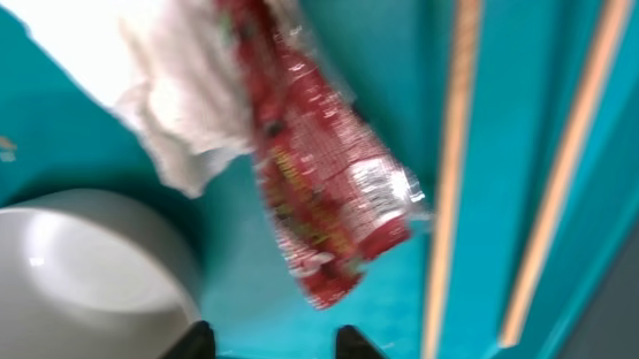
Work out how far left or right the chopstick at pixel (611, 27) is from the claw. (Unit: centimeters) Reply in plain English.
The TCP must translate sideways to align with the chopstick at pixel (611, 27), by 11.0 centimeters right.
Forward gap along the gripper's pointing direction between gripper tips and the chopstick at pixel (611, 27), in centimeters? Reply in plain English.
The forward offset of the chopstick at pixel (611, 27) from the gripper's fingertips along the approach axis is 6.4 centimeters.
